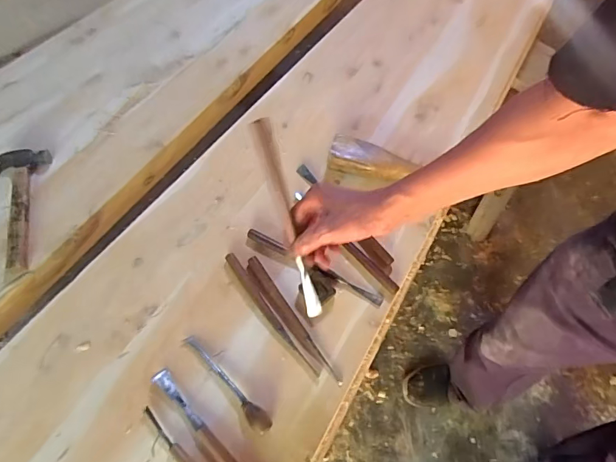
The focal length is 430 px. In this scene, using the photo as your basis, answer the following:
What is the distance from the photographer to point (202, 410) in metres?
0.647

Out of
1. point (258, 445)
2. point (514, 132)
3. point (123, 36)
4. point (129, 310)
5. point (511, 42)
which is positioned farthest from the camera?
point (511, 42)

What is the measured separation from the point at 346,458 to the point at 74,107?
1080 mm

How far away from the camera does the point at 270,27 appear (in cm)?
106.4

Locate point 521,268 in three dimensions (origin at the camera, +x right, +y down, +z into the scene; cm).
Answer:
(68.5, 12.0, 140.1)

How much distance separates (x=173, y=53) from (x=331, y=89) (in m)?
0.383

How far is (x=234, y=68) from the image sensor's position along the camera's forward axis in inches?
39.18

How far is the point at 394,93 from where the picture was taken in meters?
0.973

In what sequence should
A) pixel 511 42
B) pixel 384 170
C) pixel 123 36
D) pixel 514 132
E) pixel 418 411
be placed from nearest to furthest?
pixel 514 132 → pixel 384 170 → pixel 123 36 → pixel 511 42 → pixel 418 411

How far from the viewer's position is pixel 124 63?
0.963 metres

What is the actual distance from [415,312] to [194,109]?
869 mm

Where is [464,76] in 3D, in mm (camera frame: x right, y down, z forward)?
(371, -365, 1020)

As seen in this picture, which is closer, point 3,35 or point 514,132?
point 514,132

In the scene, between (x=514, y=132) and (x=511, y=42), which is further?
(x=511, y=42)

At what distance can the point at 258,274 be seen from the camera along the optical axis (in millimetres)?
744

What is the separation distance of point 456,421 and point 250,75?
3.482ft

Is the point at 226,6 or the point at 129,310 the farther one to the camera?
the point at 226,6

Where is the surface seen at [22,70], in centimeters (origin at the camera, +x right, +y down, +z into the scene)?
(-64.2, -36.2, 94.0)

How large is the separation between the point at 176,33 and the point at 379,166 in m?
0.599

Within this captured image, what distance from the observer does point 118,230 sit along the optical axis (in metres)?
0.846

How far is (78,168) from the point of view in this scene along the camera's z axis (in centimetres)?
85.1

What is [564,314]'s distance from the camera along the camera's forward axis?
620mm

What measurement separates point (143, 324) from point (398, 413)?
0.796 meters
